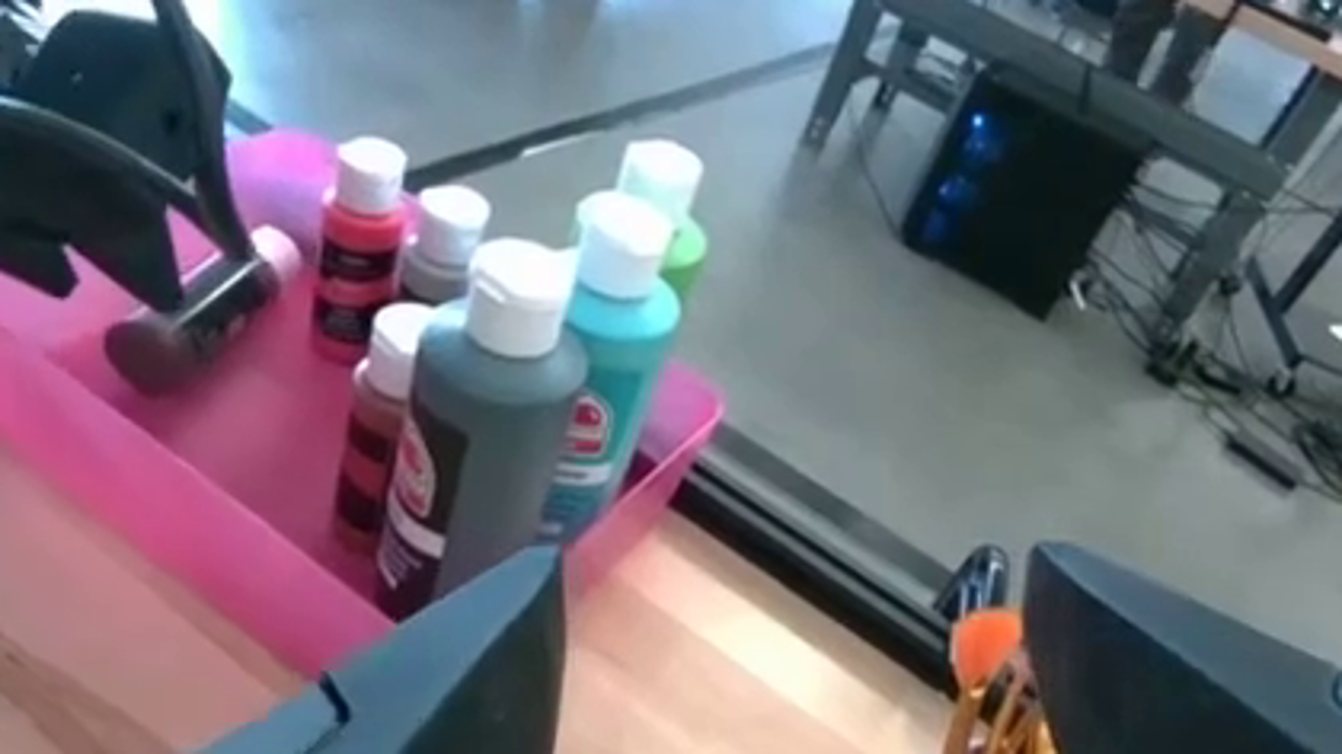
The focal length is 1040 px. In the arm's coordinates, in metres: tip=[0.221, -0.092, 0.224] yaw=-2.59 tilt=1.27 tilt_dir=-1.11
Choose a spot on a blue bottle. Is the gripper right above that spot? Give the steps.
Blue bottle: at (624, 301)
Spot straight below the gripper: below the picture
Offset right in the picture ≈ -0.014 m
Offset up in the picture ≈ 0.206 m
Picture right, in the arm's axes = (cos(yaw), sin(yaw)) = (cos(-2.59), sin(-2.59)) = (-0.852, -0.524)
Picture up, in the arm's axes = (-sin(yaw), cos(yaw)) = (0.524, -0.852)
Move = offset right * picture right + offset up * picture up = -0.014 * (-0.852, -0.524) + 0.206 * (0.524, -0.852) = (0.120, -0.168) m
Target = tip + move = (0.221, -0.092) + (0.120, -0.168) = (0.341, -0.260) m
Distance to move = sqrt(0.120^2 + (-0.168)^2) = 0.206 m
Lined up (within 0.02 m)? 0.206 >= 0.02, so no
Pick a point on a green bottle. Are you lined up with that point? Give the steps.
Green bottle: at (659, 167)
Spot straight below the gripper: below the picture
Offset right in the picture ≈ -0.011 m
Offset up in the picture ≈ 0.263 m
Picture right, in the arm's axes = (cos(yaw), sin(yaw)) = (cos(-2.59), sin(-2.59)) = (-0.852, -0.524)
Picture up, in the arm's axes = (-sin(yaw), cos(yaw)) = (0.524, -0.852)
Move = offset right * picture right + offset up * picture up = -0.011 * (-0.852, -0.524) + 0.263 * (0.524, -0.852) = (0.147, -0.218) m
Target = tip + move = (0.221, -0.092) + (0.147, -0.218) = (0.368, -0.310) m
Distance to move = sqrt(0.147^2 + (-0.218)^2) = 0.263 m
Lined up (within 0.02 m)? 0.263 >= 0.02, so no
